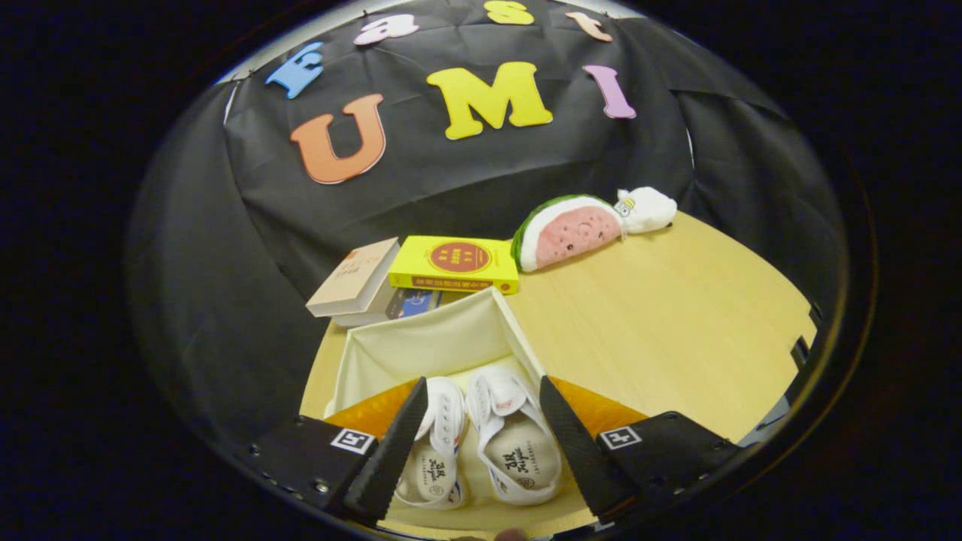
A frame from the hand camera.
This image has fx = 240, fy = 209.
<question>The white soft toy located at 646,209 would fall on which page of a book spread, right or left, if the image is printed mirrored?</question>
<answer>left</answer>
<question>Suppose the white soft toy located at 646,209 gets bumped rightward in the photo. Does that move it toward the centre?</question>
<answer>no</answer>
